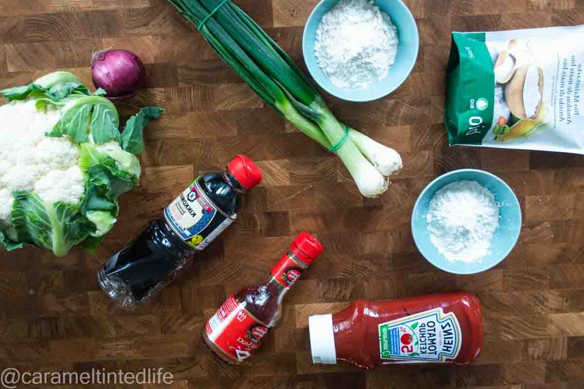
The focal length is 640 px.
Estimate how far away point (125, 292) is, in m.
0.739
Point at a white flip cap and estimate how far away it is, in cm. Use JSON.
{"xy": [321, 339], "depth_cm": 69.2}
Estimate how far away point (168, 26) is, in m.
0.718
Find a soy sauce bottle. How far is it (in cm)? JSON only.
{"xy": [177, 234], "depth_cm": 68.9}
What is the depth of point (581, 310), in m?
0.749
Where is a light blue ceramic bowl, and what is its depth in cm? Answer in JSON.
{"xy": [500, 233], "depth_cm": 70.4}
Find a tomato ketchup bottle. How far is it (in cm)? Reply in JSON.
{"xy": [400, 331], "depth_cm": 69.9}
